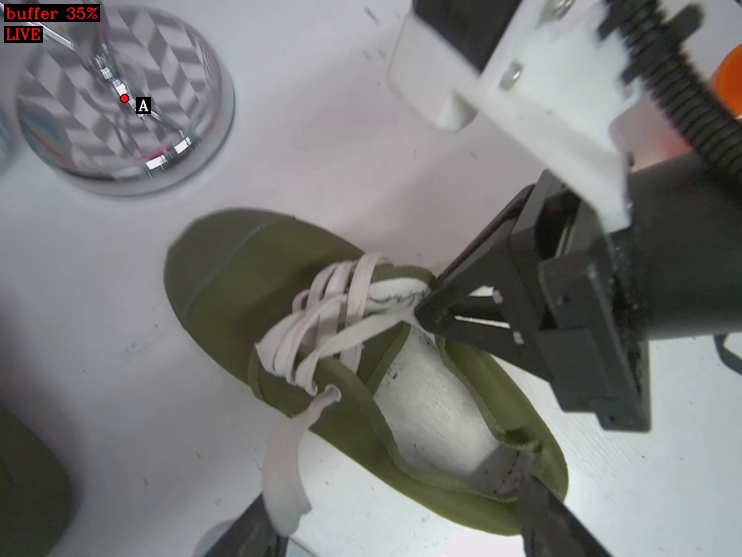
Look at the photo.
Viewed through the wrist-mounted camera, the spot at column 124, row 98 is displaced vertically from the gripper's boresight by 106 millimetres up.
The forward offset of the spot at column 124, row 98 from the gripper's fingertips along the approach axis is 211 millimetres.
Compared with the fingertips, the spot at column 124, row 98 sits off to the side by 191 millimetres left.
